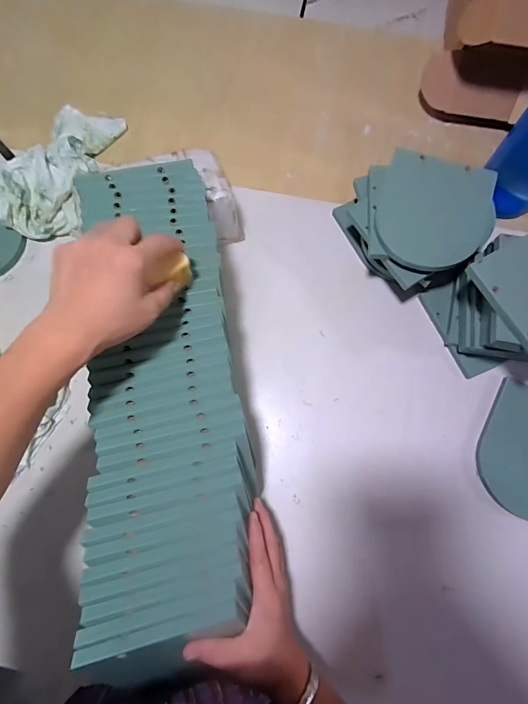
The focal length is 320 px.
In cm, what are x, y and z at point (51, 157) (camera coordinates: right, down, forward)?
(-35.3, -32.1, 56.6)

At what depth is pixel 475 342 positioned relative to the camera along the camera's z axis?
42.6cm

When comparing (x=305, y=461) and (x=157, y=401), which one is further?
(x=305, y=461)

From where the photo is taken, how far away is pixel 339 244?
0.546m

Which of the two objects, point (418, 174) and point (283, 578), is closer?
point (283, 578)

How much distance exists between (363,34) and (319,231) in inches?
19.17

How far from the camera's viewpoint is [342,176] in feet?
1.948

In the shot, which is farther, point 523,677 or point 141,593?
point 523,677

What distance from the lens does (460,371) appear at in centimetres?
47.1

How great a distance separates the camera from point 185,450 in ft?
1.037

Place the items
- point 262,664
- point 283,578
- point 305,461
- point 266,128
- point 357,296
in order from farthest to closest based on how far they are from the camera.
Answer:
1. point 266,128
2. point 357,296
3. point 305,461
4. point 283,578
5. point 262,664

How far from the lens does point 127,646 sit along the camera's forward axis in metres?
0.273

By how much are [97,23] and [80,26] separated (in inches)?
1.37

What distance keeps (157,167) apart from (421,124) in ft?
1.650

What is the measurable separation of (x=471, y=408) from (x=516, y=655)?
0.303 m

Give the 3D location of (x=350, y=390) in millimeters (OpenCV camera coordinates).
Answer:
(129, 60, 471)

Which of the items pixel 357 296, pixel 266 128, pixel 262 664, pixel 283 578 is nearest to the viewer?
pixel 262 664

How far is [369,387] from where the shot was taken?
0.472 meters

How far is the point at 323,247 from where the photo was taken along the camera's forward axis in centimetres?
55.0

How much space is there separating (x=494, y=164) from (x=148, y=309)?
22.92 inches

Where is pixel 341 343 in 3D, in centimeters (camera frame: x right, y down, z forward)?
(12.0, -1.0, 49.3)

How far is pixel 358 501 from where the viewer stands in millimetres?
425

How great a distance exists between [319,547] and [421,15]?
1.058 meters
